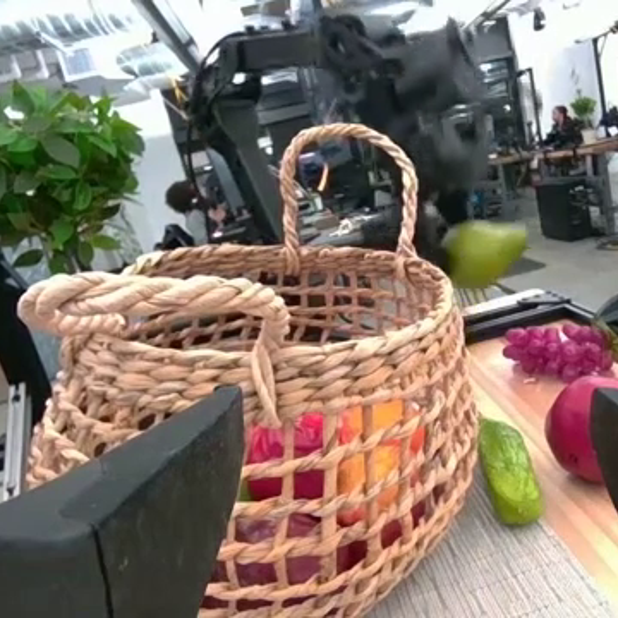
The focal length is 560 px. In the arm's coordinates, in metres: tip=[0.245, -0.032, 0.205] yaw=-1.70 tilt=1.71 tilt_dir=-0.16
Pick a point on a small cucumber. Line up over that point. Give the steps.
Small cucumber: pixel (508, 467)
Going straight down, the gripper lands: below the picture
Error right in the picture ~ 0.052 m
Error up in the picture ~ 0.269 m
Picture right, in the arm's axes = (cos(yaw), sin(yaw)) = (cos(-1.70), sin(-1.70)) = (-0.129, -0.992)
Picture up, in the arm's axes = (-sin(yaw), cos(yaw)) = (0.992, -0.129)
Move = error right * picture right + error up * picture up = 0.052 * (-0.129, -0.992) + 0.269 * (0.992, -0.129) = (0.260, -0.086) m
New position = tip + move = (0.245, -0.032) + (0.260, -0.086) = (0.505, -0.118) m
Distance to move = sqrt(0.260**2 + (-0.086)**2) = 0.274 m
Already lined up (within 0.02 m)? 0.274 >= 0.02, so no
